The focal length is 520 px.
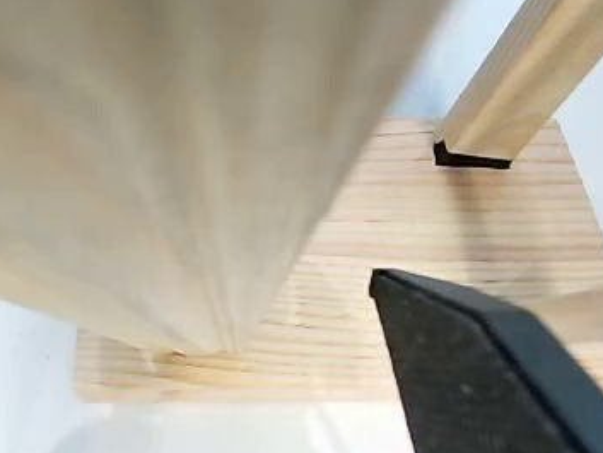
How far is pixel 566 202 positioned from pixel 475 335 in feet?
0.70

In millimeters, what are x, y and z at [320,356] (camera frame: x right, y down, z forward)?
(7, 53, 216)

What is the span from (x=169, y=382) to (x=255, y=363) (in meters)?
0.04

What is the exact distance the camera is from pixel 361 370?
0.710ft

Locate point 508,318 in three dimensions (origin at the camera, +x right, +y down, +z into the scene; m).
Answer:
(0.028, 0.013, 0.078)

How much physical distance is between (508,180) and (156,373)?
0.18m

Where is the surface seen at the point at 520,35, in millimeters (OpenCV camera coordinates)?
(81, -72, 218)

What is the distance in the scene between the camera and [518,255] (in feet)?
0.82

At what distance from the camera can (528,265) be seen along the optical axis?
249mm

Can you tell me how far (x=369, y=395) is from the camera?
21.2cm

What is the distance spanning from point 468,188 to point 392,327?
0.571ft

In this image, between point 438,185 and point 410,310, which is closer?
point 410,310

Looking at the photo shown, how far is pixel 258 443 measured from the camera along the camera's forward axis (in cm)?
19.8

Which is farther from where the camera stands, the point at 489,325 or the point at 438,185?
the point at 438,185

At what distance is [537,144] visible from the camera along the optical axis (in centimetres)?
27.8

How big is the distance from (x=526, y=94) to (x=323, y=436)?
6.34 inches

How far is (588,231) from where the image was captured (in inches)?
10.24

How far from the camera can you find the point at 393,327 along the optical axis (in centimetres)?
10.1

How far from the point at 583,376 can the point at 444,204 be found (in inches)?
7.55

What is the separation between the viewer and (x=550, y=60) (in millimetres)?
221
